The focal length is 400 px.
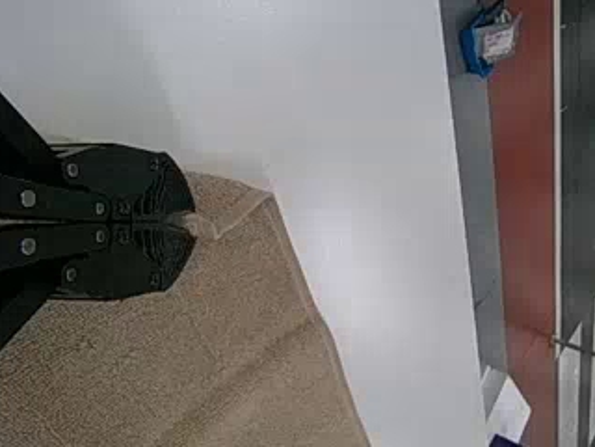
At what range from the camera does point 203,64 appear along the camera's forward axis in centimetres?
23.7

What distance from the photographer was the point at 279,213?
284 mm

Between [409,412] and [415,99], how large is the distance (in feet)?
1.08

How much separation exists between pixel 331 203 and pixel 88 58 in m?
0.18

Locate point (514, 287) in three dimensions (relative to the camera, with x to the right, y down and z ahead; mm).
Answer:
(1416, 419, 2515)

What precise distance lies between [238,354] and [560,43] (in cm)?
299.8

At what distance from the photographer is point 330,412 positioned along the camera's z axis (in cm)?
33.9

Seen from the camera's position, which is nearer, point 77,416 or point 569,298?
point 77,416

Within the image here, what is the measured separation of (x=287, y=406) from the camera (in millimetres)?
309

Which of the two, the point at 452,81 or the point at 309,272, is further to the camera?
the point at 452,81

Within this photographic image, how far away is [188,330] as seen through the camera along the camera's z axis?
258mm

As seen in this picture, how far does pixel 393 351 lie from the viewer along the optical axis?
1.302 ft

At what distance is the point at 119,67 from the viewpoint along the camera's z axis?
0.699ft

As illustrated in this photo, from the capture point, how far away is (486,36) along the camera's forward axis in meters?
1.64

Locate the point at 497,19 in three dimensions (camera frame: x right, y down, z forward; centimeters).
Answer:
(86.3, -88.0, 165.6)

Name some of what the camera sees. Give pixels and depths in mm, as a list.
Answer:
- towel (251, 315): 283 mm

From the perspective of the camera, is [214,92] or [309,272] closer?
[214,92]
